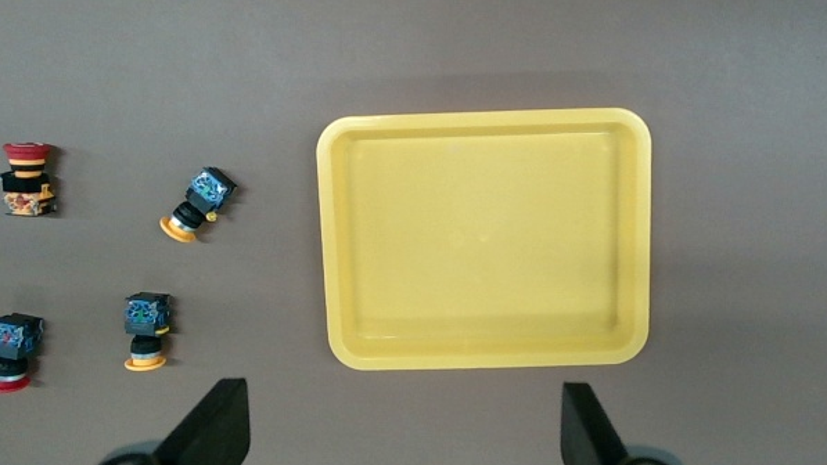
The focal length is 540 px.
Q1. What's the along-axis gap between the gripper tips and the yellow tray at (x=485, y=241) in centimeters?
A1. 40.9 cm

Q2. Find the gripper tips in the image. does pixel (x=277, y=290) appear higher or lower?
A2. Higher

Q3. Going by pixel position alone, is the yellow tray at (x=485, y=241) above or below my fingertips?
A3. Above

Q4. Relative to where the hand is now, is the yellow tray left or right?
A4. Right

